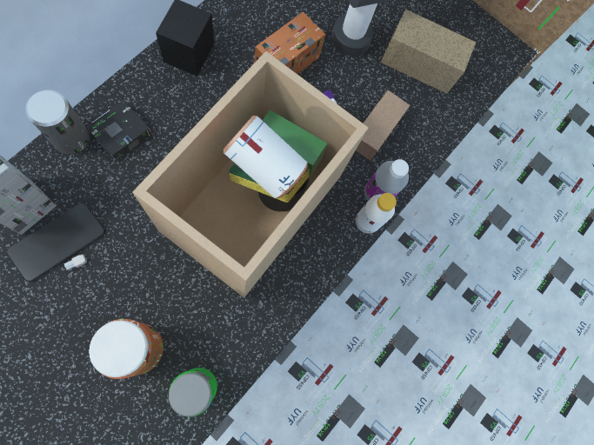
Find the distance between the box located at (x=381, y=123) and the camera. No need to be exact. 0.93 metres
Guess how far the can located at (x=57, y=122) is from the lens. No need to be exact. 0.78 metres
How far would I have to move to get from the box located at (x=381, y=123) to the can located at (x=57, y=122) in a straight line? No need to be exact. 0.57 metres
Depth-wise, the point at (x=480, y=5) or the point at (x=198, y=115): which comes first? the point at (x=198, y=115)
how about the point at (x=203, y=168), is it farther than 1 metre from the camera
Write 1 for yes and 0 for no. 0
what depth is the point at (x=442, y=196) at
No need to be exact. 1.78 metres
